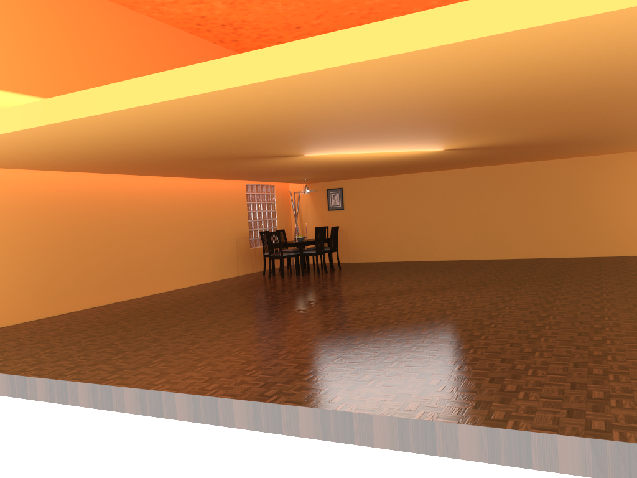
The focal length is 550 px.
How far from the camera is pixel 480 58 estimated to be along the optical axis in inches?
107

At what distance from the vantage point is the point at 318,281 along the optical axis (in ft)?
28.1

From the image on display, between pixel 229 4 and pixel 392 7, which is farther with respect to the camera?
pixel 392 7

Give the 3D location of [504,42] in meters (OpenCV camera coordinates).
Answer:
(0.83, -0.88, 2.47)

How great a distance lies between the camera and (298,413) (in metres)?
2.92

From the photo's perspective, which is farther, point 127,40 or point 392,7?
point 392,7

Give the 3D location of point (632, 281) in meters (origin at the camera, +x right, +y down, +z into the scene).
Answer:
(3.68, 0.49, 6.46)

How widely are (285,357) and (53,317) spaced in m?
3.94

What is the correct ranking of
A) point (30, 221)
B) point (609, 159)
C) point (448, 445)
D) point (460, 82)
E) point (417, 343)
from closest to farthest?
1. point (448, 445)
2. point (460, 82)
3. point (417, 343)
4. point (30, 221)
5. point (609, 159)

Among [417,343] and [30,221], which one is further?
[30,221]

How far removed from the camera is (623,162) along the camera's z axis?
913 cm

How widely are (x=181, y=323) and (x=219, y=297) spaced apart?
5.96 ft

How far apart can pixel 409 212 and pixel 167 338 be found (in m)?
6.85

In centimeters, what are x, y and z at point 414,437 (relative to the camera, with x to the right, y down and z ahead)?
(46, 95, 263)

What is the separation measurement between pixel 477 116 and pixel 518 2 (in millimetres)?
2181

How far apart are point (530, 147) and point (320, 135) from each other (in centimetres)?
363

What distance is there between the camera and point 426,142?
592cm

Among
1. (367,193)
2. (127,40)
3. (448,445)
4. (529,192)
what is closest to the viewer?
(448,445)

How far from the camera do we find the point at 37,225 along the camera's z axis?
6.57m

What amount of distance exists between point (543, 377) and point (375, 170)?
6.48 meters

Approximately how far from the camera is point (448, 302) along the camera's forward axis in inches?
230

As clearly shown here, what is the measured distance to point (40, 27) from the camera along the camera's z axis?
6719mm

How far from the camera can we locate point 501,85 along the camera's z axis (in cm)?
336
